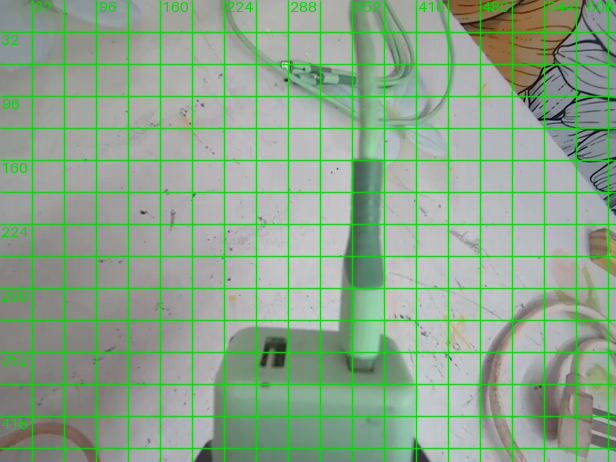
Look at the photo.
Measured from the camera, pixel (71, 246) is 17.4cm away.
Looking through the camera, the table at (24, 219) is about 17.1cm away.
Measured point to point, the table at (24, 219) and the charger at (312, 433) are 17.1cm apart.
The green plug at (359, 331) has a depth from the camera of 7.2cm.
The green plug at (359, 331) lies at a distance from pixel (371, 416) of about 1.5cm.
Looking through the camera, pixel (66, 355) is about 15.7cm away.
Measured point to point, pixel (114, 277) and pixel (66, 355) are 3.7cm apart.
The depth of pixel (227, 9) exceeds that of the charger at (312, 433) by 19.6cm.
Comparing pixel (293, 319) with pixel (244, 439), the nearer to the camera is pixel (244, 439).
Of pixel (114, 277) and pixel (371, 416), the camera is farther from pixel (114, 277).
